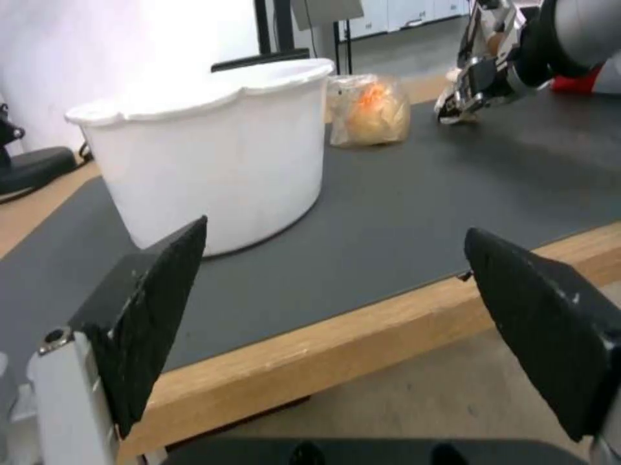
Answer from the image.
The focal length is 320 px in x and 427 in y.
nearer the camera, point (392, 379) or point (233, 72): point (233, 72)
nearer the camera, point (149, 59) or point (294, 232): point (294, 232)
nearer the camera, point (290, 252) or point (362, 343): point (362, 343)
